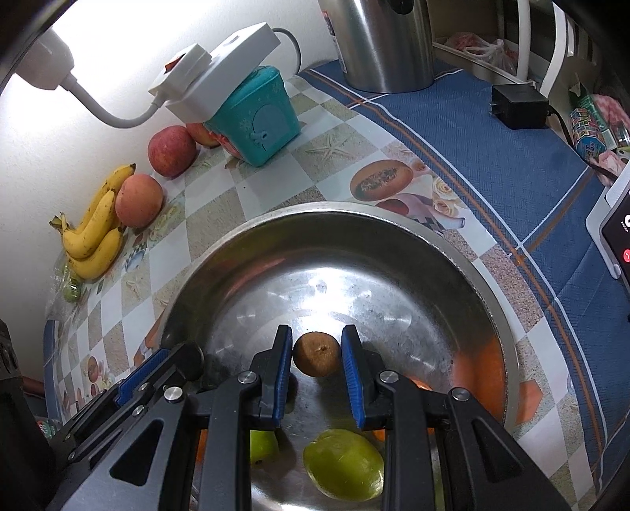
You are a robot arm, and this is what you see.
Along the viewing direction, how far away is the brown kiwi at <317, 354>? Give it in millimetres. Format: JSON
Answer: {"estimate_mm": 119}
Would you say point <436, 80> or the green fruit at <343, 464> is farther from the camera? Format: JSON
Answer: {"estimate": "point <436, 80>"}
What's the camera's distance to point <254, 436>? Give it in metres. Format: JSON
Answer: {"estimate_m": 0.109}
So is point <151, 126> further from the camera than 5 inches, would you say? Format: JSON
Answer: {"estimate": true}
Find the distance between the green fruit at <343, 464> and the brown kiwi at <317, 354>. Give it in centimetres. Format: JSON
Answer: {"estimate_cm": 6.1}
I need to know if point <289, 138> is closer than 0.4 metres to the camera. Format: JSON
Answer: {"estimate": true}
